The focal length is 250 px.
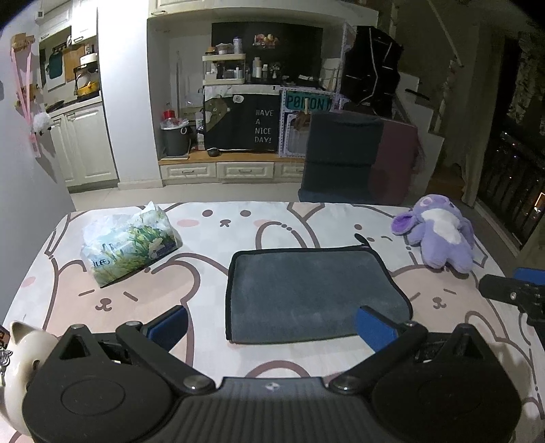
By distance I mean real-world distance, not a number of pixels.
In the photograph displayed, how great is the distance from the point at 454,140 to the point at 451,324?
2879mm

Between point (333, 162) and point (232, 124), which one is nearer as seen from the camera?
point (333, 162)

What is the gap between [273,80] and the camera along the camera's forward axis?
1.659 metres

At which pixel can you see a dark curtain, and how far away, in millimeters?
[244,123], 1862 millimeters

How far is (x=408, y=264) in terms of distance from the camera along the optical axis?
19.14 inches

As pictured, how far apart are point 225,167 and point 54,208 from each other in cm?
145.6

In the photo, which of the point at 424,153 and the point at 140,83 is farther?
the point at 424,153

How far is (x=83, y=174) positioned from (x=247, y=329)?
2.519 m

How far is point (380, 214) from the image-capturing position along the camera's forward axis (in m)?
0.610

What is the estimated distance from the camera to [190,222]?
21.26 inches

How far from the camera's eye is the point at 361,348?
1.144 feet

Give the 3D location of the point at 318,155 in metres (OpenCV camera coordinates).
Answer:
(0.226, -0.441, 1.140)

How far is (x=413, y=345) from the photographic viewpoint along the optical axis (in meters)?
0.077

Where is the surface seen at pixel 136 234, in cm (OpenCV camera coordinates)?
(-23.6, -2.5, 40.2)

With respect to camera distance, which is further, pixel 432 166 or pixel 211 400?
pixel 432 166

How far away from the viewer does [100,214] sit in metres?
0.551

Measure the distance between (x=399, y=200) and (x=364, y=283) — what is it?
6.627 feet

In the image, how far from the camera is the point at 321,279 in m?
0.431
